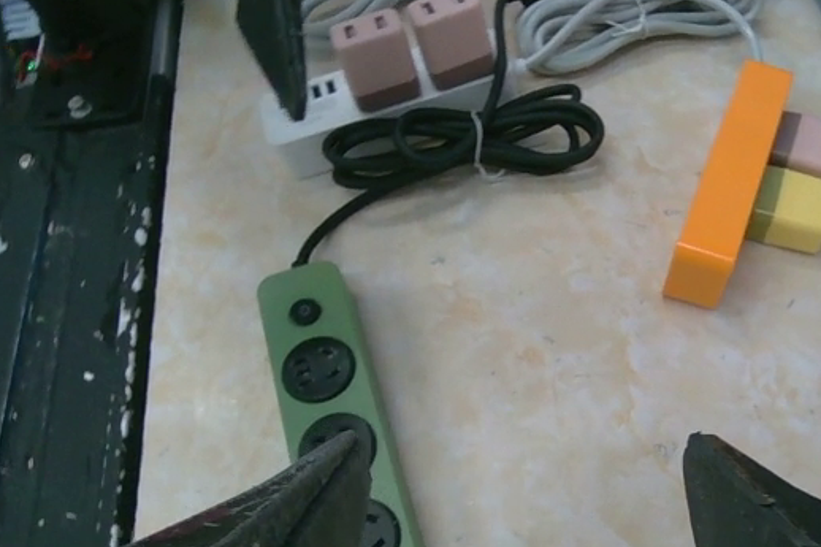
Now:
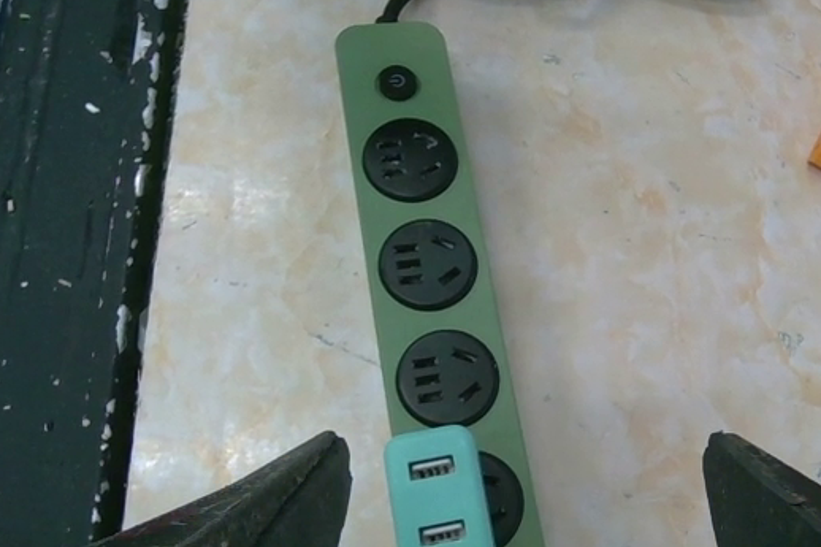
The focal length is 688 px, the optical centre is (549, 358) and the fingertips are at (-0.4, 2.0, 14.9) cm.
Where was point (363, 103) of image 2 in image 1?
[280, 333]
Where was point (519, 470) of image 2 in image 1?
out of view
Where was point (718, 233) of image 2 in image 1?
[591, 371]
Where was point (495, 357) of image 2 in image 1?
[396, 515]
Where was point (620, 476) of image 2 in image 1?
out of view
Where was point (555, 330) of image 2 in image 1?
[459, 480]
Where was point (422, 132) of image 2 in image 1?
[325, 346]
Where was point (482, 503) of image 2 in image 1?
out of view
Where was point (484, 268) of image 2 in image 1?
[381, 444]
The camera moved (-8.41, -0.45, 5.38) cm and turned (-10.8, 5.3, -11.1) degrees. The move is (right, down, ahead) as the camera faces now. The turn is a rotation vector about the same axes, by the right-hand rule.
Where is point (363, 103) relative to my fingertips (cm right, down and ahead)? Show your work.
Same point in image 1: (280, 333)
Lens distortion: small
Corrected for the turn = (280, 333) rotated by (10.8, -5.3, 11.1) degrees = (217, 135)
Disparity in x = 217 - 363 = -146 px
Pixels from centre = 217 - 549 = -332 px
Depth = (focal length * move right - pixels from centre * move ahead) / disparity = (688 * (-8.41) - (-332) * 5.38) / (-146) = (-5786.08 - (-1786.16)) / (-146) = -3999.92 / (-146) = 27.4 cm
Right of the camera = (x - centre x) * depth / focal length = (363 - 549) * 27.4 / 688 = -7.4 cm
Down from the camera = (y - centre y) * depth / focal length = (103 - 358) * 27.4 / 688 = -10.2 cm
Offset = (right, down, depth) - fingertips = (-7.4, -10.2, 27.4) - (-0.4, 2.0, 14.9) = (-7.0, -12.2, 12.5) cm
Would closing now pinch that exact spot? no
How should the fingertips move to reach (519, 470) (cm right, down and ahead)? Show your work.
Same point in image 1: out of view, so can't triangulate
Estimated depth ~ 24.3 cm
Right of the camera = (x - centre x) * depth / focal length = (519 - 549) * 24.3 / 688 = -1.1 cm
Down from the camera = (y - centre y) * depth / focal length = (470 - 358) * 24.3 / 688 = 4.0 cm
Offset = (right, down, depth) - fingertips = (-1.1, 4.0, 24.3) - (-0.4, 2.0, 14.9) = (-0.7, 2.0, 9.4) cm
Would closing now pinch that exact spot? no
